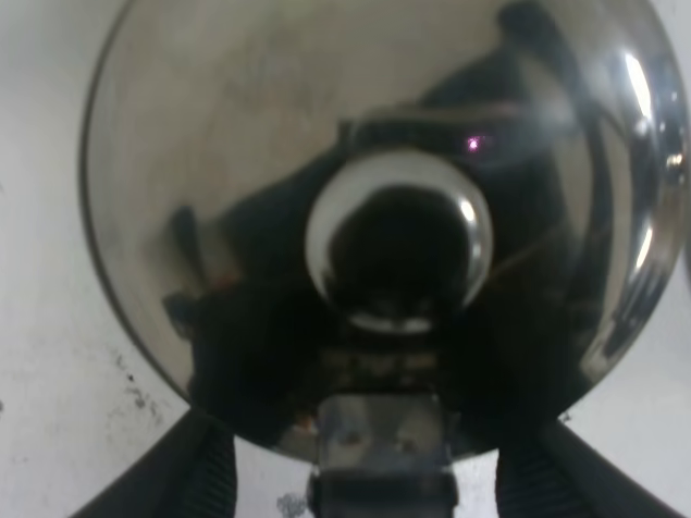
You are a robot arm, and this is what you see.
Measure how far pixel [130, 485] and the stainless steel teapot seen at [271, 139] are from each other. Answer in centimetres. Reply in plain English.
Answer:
The vector from pixel [130, 485] to the stainless steel teapot seen at [271, 139] has a length of 5 cm.
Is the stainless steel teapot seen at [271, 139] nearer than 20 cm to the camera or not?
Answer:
Yes.
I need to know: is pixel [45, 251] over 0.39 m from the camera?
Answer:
No.
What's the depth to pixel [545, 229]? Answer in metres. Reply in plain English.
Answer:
The camera sees pixel [545, 229] at a depth of 0.08 m.
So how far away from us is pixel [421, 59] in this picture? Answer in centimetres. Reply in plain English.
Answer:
Pixel [421, 59] sits 7 cm from the camera.
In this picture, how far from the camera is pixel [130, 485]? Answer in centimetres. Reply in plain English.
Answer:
Pixel [130, 485] lies at roughly 9 cm from the camera.
